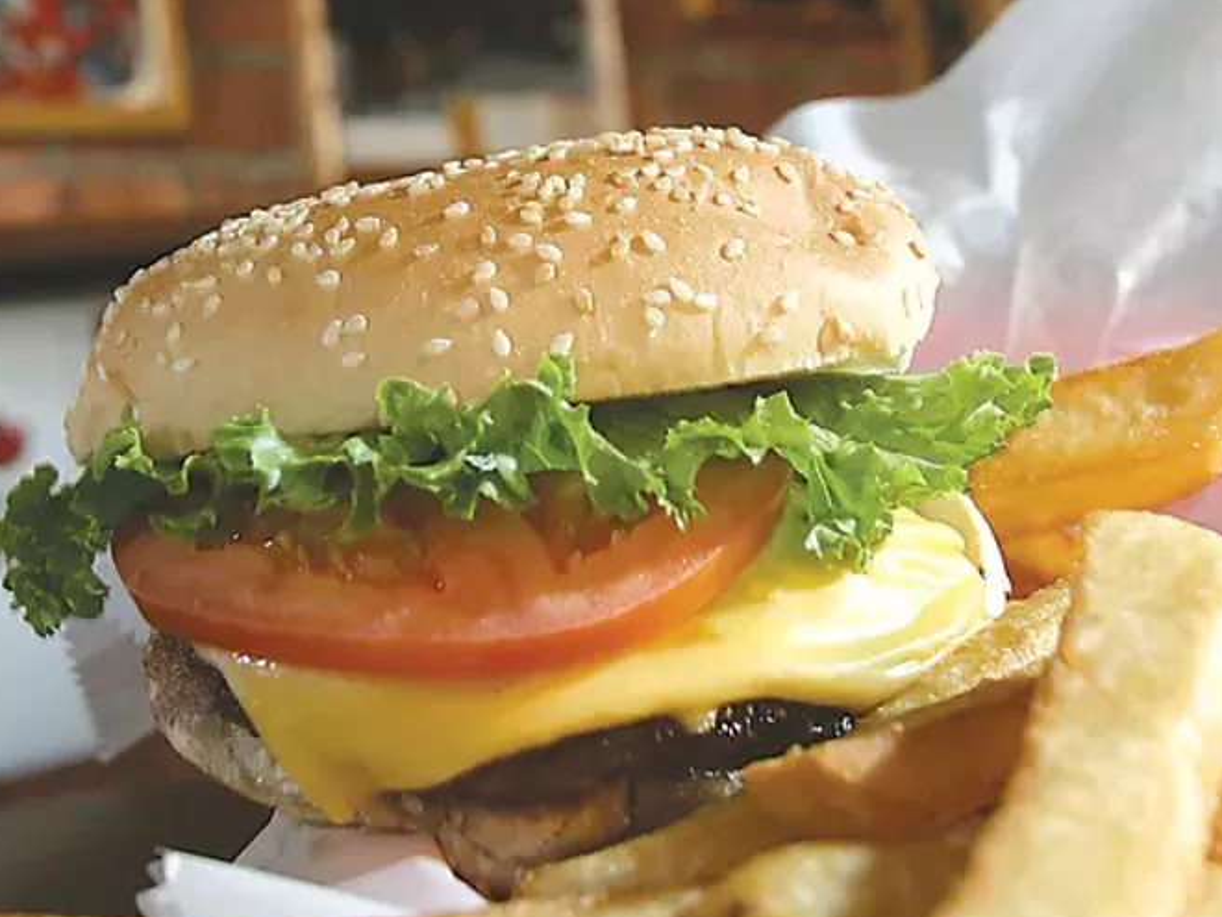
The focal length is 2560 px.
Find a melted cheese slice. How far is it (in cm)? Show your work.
Pixel: (652, 678)
Edges: (274, 751), (997, 584)
Size in pixels = √((997 − 274)² + (751 − 584)²) = 742 px
Actual size ≈ 9.3 cm
Depth = focal length × actual size / size in pixels = 2560 × 9.3 / 742 = 32.1 cm
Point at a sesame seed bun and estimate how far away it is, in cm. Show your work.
Pixel: (519, 284)
Edges: (97, 343), (919, 232)
Size in pixels = √((919 − 97)² + (343 − 232)²) = 829 px
Actual size ≈ 10.8 cm
Depth = focal length × actual size / size in pixels = 2560 × 10.8 / 829 = 33.4 cm
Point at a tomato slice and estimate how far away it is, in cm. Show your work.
Pixel: (458, 584)
Edges: (147, 612), (763, 545)
Size in pixels = √((763 − 147)² + (612 − 545)²) = 620 px
Actual size ≈ 7.7 cm
Depth = focal length × actual size / size in pixels = 2560 × 7.7 / 620 = 31.8 cm
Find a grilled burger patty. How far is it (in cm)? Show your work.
Pixel: (510, 786)
Edges: (171, 741), (848, 730)
Size in pixels = √((848 − 171)² + (741 − 730)²) = 677 px
Actual size ≈ 8.5 cm
Depth = focal length × actual size / size in pixels = 2560 × 8.5 / 677 = 32.1 cm
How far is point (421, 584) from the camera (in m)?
0.32
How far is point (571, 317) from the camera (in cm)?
32.3
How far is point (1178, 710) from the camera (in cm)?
24.8
